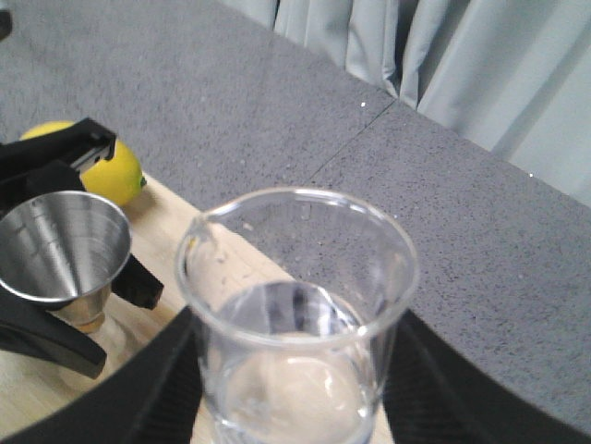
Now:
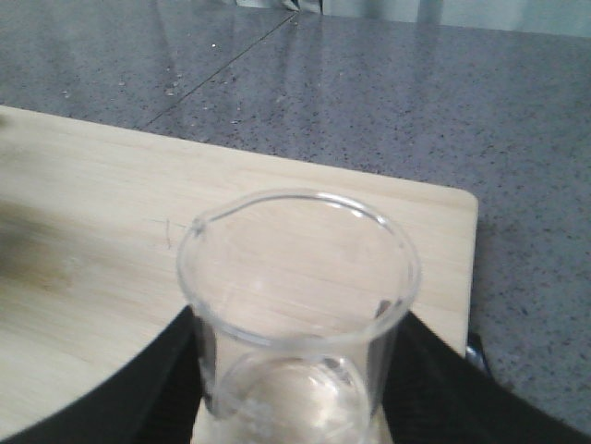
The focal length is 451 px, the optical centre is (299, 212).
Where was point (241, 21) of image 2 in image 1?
[346, 99]
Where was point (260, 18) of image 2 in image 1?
[363, 99]
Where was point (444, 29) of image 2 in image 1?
[514, 170]
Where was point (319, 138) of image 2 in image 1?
hidden
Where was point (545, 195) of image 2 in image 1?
hidden
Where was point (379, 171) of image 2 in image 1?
hidden
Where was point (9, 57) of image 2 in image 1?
[151, 89]
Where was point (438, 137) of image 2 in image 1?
[472, 317]
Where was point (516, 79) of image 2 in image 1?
[551, 264]
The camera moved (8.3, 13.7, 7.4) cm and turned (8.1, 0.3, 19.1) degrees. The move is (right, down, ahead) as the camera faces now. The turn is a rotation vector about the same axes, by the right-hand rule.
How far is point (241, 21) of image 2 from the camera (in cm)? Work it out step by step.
Same point in image 1: (346, 99)
Lens distortion: small
Corrected for the turn = (346, 99) rotated by (-8.1, -0.3, -19.1) degrees = (314, 155)
Parallax in y = 155 - 21 = 134 px
Pixels from centre = 155 - 212 = -57 px
Depth = (focal length * move down - pixels from centre * move ahead) / parallax = (451 * 13.7 - (-57) * 7.4) / 134 = (6178.7 - (-421.8)) / 134 = 6600.5 / 134 = 49.3 cm
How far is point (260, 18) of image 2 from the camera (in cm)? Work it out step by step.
Same point in image 1: (363, 99)
Lens distortion: small
Corrected for the turn = (363, 99) rotated by (-8.1, -0.3, -19.1) degrees = (330, 150)
Parallax in y = 150 - 18 = 132 px
Pixels from centre = 150 - 212 = -62 px
Depth = (focal length * move down - pixels from centre * move ahead) / parallax = (451 * 13.7 - (-62) * 7.4) / 132 = (6178.7 - (-458.8)) / 132 = 6637.5 / 132 = 50.3 cm
